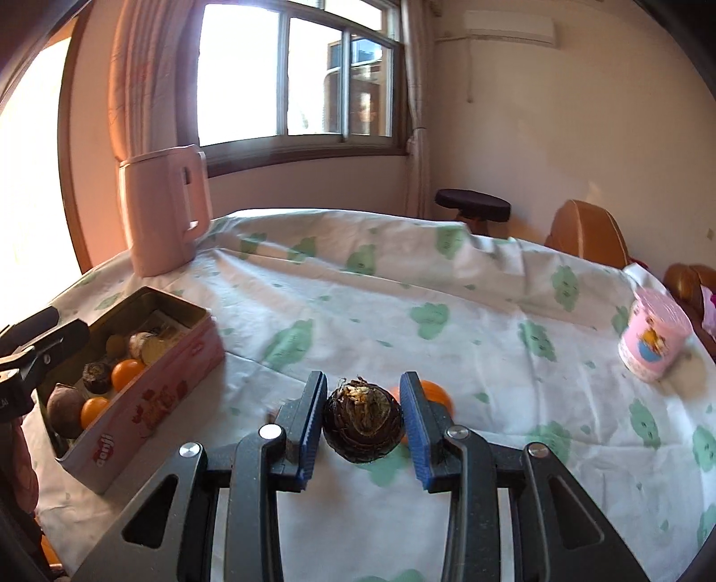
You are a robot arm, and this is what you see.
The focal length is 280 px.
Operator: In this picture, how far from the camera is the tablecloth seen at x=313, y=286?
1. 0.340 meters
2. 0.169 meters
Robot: 1
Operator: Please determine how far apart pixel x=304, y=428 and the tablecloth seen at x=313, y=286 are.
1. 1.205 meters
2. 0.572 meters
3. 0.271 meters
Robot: 3
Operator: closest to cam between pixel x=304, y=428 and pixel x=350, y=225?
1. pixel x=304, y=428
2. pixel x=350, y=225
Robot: 1
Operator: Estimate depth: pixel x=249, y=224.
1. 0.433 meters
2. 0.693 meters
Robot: 1
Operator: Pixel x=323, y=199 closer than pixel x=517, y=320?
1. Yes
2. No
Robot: 2
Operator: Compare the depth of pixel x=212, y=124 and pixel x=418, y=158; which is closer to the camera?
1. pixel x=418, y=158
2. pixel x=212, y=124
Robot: 2
